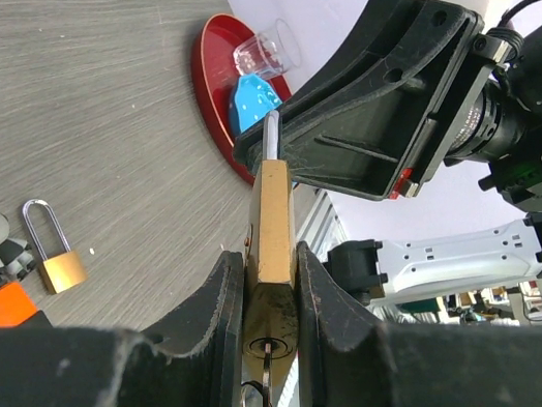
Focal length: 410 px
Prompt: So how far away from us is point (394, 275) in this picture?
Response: 54.5 centimeters

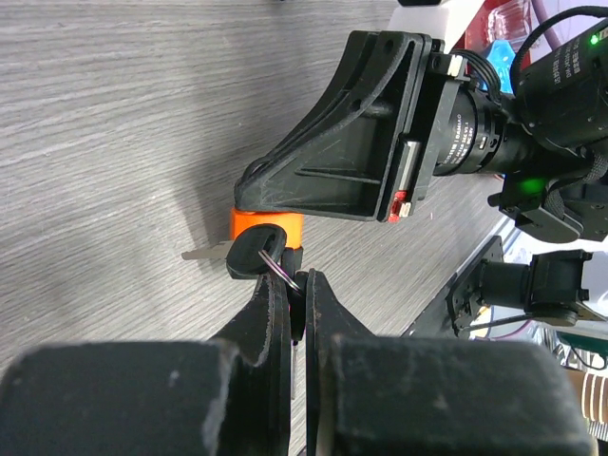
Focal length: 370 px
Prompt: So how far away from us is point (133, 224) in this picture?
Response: 19.8 centimeters

